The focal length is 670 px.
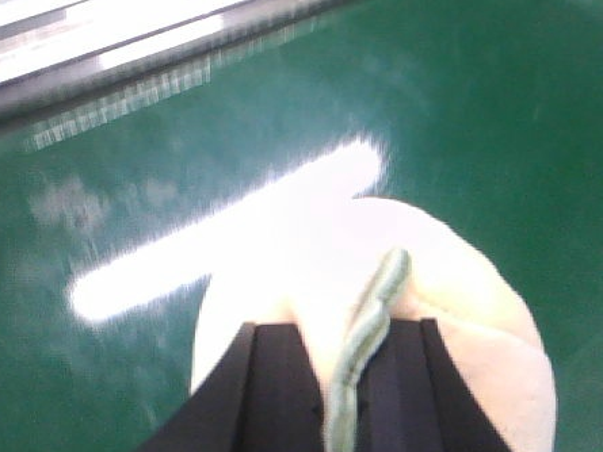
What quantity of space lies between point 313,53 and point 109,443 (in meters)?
0.22

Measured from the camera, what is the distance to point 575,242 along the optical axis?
307mm

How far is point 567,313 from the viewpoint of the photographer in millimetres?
293

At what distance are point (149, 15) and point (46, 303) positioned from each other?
17.6cm

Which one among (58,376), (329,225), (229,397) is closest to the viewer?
(229,397)

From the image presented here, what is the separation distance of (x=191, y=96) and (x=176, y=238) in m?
0.08

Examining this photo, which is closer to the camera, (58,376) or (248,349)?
(248,349)

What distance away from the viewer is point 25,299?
296 millimetres

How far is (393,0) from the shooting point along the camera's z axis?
1.250 feet

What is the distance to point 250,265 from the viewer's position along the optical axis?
0.422 ft

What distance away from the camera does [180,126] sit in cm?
33.9

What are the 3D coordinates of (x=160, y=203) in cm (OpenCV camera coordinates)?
(-6.6, -1.1, 31.7)

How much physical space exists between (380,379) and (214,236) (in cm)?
22.3

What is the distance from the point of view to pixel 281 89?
13.76 inches

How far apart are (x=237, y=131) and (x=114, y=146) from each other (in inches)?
2.36

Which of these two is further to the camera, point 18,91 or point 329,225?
point 18,91

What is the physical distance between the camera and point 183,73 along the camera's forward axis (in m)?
0.36

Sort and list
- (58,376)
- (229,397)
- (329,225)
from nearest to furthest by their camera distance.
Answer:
1. (229,397)
2. (329,225)
3. (58,376)

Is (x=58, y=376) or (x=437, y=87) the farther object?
(x=437, y=87)

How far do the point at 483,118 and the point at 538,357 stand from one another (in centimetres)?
22.4

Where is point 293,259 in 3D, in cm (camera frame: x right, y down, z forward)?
(-0.2, 0.6, 12.4)

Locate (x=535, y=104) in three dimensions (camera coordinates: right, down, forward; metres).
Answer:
(0.123, -0.064, 0.344)

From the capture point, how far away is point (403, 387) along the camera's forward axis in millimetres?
91
